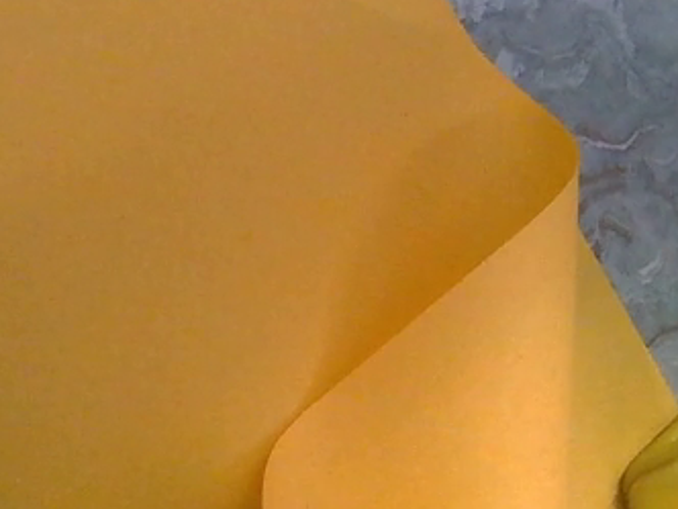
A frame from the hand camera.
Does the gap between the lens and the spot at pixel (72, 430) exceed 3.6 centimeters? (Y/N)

Y

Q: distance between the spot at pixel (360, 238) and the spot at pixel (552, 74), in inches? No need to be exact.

2 inches

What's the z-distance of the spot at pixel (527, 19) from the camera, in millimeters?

134 millimeters

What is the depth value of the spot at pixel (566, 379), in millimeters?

128 millimeters

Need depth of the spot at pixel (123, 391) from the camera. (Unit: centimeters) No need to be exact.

9 centimeters

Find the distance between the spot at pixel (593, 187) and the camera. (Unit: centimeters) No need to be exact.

14 centimeters

